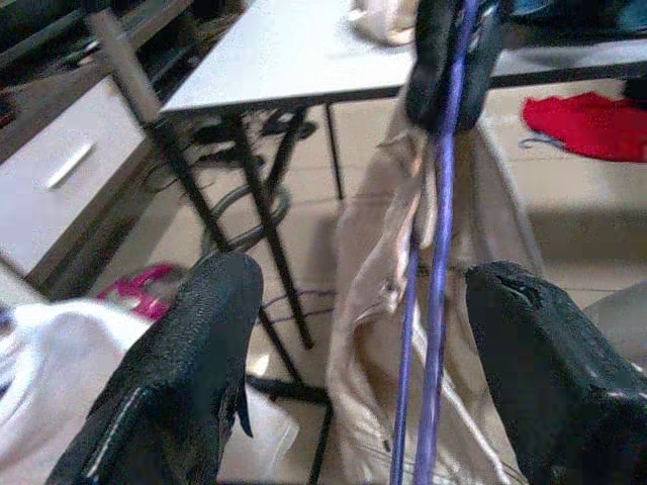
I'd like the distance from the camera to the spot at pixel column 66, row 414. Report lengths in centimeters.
Approximately 28.8 cm.
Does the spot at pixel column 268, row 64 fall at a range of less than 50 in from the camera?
Yes.
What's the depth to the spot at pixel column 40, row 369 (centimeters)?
Approximately 26.4 cm.
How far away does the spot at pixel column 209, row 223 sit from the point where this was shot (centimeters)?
Approximately 58.6 cm.
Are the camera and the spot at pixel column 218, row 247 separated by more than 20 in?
Yes.
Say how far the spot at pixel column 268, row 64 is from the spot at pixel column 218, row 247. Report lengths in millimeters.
Approximately 277 mm.
